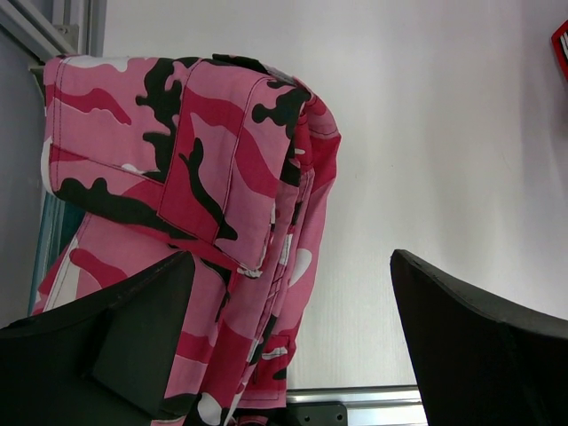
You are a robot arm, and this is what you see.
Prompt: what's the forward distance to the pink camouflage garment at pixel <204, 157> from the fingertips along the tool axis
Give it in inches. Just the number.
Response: 5.5

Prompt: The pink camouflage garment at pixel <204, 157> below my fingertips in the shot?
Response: no

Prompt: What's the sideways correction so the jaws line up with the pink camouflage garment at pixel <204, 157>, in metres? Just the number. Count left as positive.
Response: 0.072

